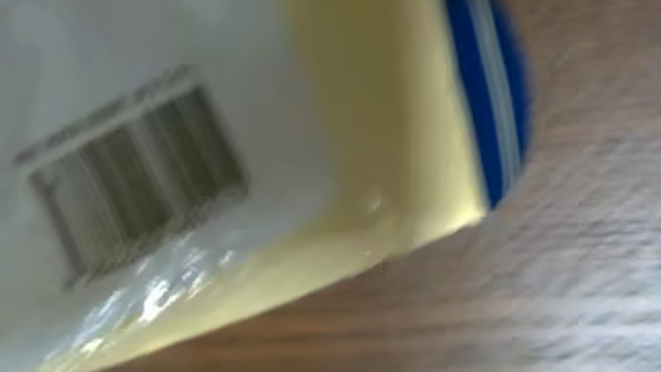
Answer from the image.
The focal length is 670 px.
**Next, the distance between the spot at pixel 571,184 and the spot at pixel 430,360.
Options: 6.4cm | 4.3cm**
4.3cm

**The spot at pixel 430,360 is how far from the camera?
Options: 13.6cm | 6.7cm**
13.6cm

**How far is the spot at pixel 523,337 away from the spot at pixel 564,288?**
1.3cm

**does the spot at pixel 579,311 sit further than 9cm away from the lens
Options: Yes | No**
Yes

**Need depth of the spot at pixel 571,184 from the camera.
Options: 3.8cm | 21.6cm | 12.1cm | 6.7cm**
12.1cm

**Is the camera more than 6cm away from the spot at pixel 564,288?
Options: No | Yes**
Yes

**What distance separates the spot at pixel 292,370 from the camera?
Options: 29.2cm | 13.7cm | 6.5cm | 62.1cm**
13.7cm

